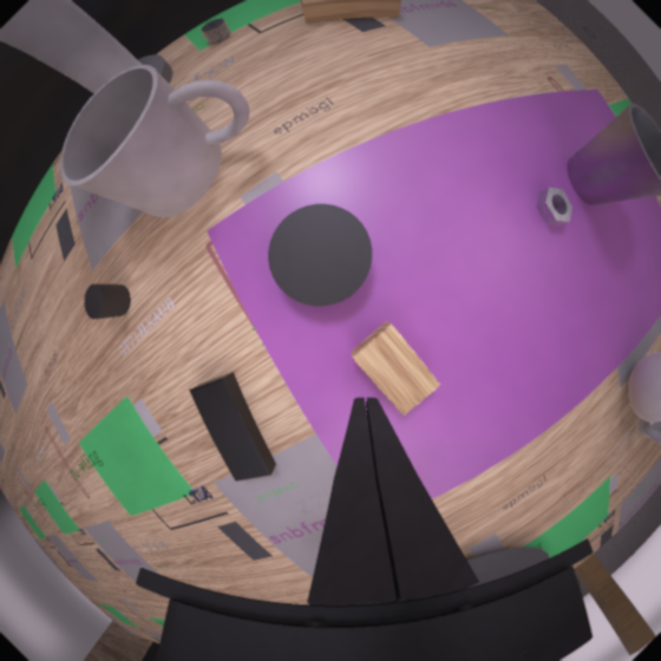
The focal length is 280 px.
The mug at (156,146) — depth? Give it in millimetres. 104 millimetres
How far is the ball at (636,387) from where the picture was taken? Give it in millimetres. 136 millimetres
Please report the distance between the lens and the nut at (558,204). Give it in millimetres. 147 millimetres
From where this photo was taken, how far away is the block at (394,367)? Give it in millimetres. 152 millimetres
